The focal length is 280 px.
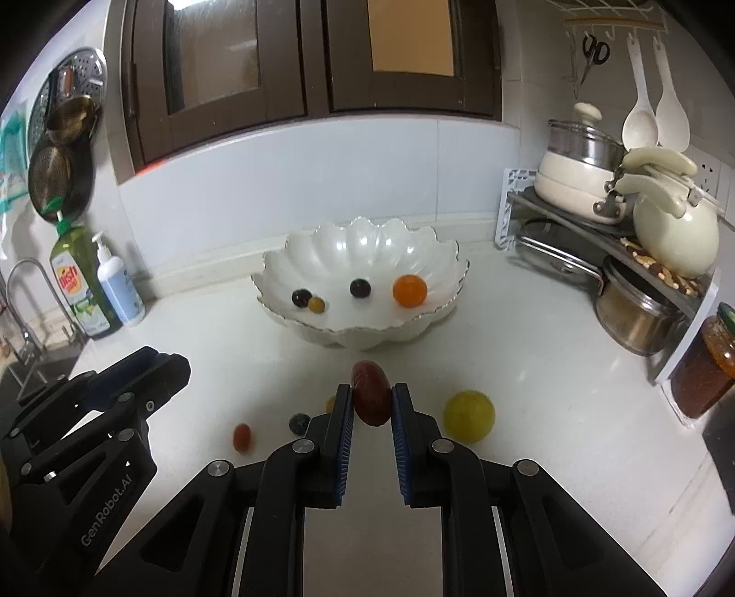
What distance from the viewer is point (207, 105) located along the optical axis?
0.339 meters

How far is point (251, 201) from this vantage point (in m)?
0.423

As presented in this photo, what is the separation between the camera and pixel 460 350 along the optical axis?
325 mm

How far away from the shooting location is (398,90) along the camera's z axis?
399 mm

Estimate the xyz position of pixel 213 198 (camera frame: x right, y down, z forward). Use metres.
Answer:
(-0.269, -0.200, 0.399)

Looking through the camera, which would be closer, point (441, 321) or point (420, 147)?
point (441, 321)

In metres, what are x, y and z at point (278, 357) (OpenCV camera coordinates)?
(-0.114, 0.051, 0.331)

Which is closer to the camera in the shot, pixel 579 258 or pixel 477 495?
pixel 477 495

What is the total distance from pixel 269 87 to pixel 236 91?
6.5 centimetres

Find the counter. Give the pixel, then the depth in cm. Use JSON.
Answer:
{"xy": [528, 368], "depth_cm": 29.4}

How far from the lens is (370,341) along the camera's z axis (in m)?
0.287

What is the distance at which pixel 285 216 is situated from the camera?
0.453 m

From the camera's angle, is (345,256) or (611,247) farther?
(345,256)

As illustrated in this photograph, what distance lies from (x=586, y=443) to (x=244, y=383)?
0.384 m

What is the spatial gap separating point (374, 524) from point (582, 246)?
56.6 cm

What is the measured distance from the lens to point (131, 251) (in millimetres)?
402

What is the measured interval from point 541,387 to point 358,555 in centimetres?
25.1

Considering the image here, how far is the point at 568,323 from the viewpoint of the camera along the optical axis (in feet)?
1.132
